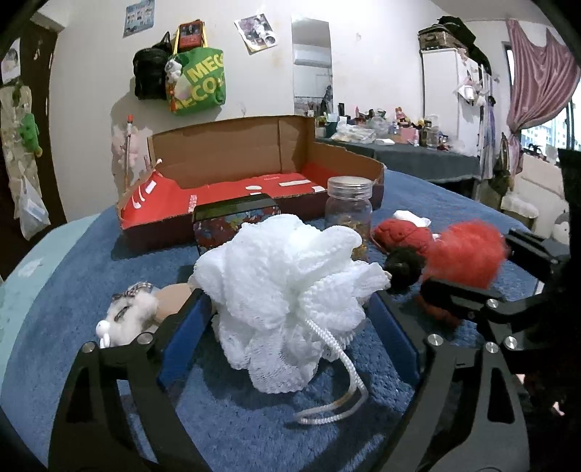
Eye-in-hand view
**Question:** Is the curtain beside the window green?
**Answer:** No, it is pinkish-mauve.

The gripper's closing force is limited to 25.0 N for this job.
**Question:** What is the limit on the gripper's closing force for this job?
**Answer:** 25.0 N

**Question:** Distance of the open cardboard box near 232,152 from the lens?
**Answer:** roughly 45.3cm

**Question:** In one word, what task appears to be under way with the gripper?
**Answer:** Grasping

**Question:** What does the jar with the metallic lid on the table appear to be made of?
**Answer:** The body of the jar appears to be made of clear glass.

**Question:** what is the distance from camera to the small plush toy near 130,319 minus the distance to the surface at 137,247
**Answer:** roughly -11.1cm

